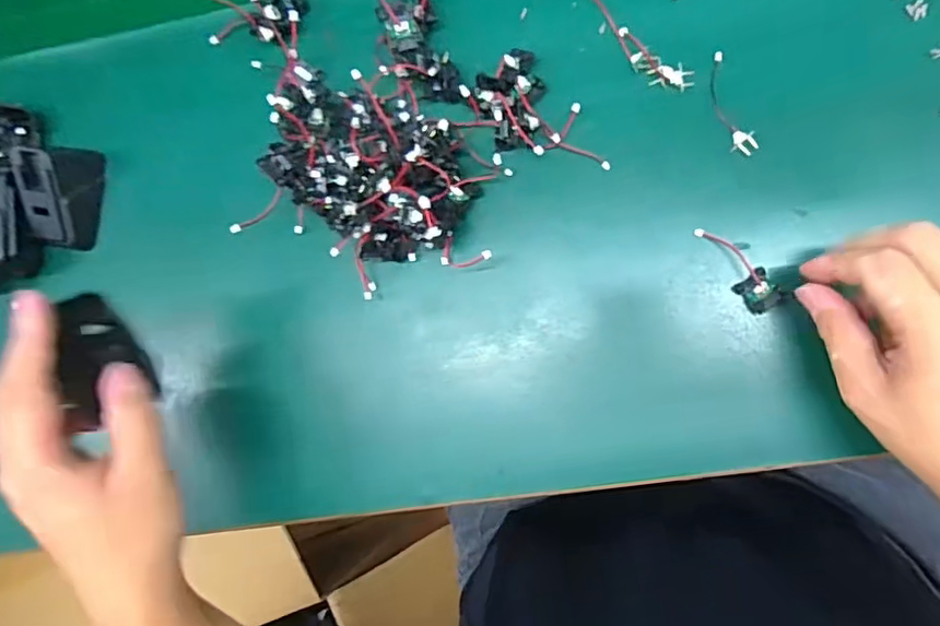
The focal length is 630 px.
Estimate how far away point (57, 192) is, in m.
0.410
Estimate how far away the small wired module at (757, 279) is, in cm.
38.8
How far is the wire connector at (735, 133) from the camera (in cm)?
38.6
